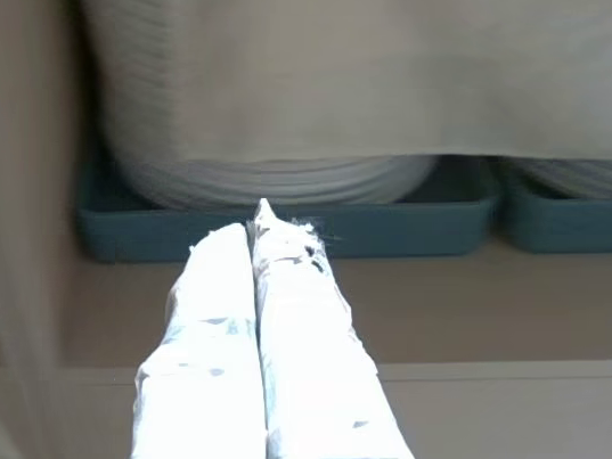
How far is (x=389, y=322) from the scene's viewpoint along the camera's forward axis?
427 mm

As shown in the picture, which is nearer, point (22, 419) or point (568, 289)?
point (22, 419)

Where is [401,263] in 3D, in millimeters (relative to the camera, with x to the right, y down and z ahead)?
(57, 22, 465)

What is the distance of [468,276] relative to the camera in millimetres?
460

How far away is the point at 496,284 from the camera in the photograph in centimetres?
45.6

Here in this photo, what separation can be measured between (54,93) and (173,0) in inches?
3.63

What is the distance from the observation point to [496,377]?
1.373 ft

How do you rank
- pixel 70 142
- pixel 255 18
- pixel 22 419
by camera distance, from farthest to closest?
pixel 70 142, pixel 22 419, pixel 255 18

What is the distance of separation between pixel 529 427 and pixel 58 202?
305 mm

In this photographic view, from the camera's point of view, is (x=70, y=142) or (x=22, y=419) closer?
(x=22, y=419)

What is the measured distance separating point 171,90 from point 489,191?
0.197 meters

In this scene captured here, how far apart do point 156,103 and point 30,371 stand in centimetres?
16.5

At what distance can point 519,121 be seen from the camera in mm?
422

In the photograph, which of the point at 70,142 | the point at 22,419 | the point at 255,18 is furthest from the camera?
the point at 70,142

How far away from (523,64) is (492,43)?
20mm

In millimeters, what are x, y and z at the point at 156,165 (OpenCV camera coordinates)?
(-91, -38, 439)

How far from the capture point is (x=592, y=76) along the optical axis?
1.321ft

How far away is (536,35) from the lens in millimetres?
387

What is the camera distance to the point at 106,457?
0.432 meters

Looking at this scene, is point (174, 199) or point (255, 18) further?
point (174, 199)

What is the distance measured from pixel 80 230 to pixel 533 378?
0.279 m

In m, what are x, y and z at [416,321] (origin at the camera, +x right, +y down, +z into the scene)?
(0.061, 0.053, 0.430)

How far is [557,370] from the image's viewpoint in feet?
1.374
